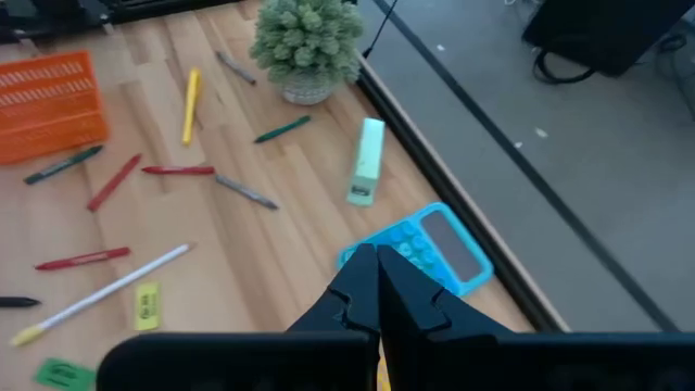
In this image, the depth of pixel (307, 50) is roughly 0.42 meters.
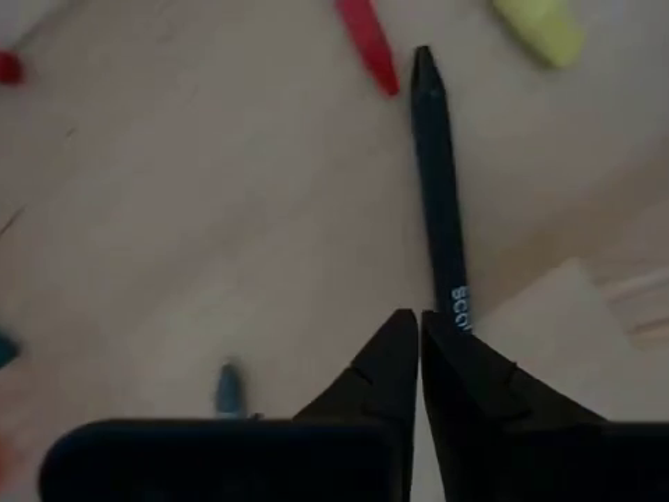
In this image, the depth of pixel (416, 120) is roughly 0.12 meters.
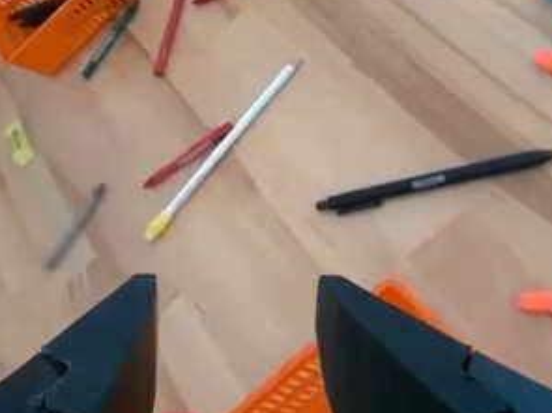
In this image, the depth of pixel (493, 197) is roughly 0.39 meters.
